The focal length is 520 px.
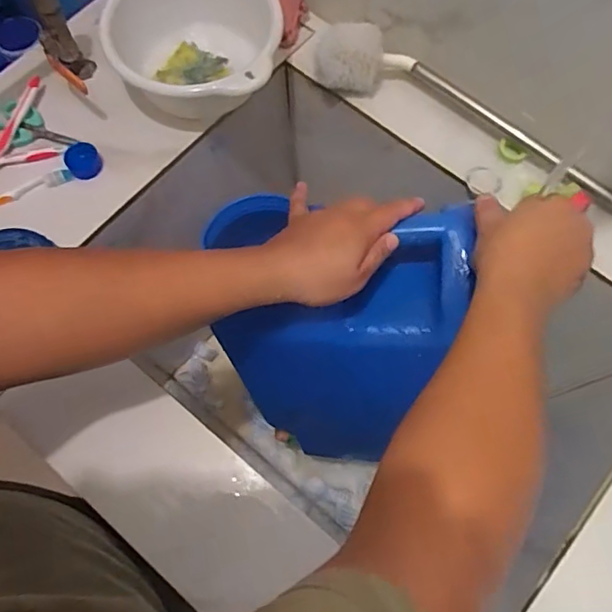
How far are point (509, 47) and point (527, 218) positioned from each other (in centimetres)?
28.0

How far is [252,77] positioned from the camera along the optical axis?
1.921 feet

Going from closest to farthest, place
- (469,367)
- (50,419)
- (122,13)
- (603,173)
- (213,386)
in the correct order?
(469,367)
(50,419)
(603,173)
(122,13)
(213,386)

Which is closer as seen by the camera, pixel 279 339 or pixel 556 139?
pixel 279 339

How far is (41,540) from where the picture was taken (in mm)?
381

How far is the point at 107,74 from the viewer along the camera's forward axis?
72.6 cm

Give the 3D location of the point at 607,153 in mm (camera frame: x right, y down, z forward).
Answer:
(323, -162, 581)

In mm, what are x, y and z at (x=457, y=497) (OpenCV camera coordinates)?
(76, 96, 258)

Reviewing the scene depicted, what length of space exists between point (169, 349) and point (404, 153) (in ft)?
1.786

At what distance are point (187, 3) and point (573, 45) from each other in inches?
17.77

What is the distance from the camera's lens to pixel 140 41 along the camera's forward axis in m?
0.715

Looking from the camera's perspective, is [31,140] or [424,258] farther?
[31,140]

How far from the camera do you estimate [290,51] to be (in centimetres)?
70.5

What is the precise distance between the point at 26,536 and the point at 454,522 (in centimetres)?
31.3

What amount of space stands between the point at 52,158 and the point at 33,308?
35.9 centimetres

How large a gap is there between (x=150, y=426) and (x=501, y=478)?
0.372 meters

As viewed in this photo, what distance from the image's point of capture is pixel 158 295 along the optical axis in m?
0.385

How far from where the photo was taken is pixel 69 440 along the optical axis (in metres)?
0.509

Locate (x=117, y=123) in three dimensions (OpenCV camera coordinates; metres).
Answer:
(-0.238, -0.229, 0.669)

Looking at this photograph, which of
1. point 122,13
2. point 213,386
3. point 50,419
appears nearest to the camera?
point 50,419

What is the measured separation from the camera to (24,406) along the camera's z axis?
516 mm

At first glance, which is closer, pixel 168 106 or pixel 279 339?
pixel 279 339

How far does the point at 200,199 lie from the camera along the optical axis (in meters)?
0.712
